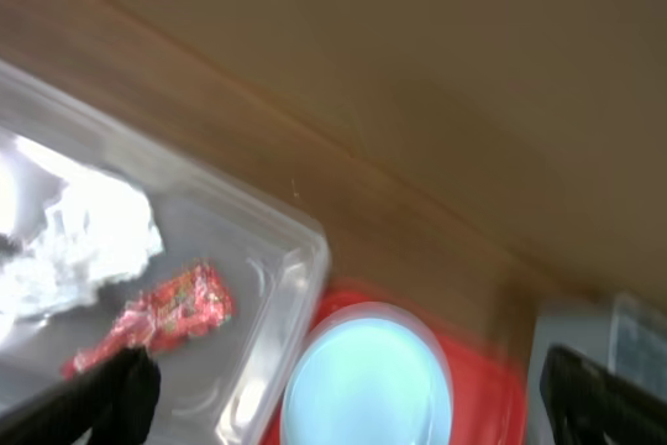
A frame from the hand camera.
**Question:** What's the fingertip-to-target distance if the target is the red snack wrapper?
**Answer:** Distance from the claw tips to the red snack wrapper is estimated at 0.288m.

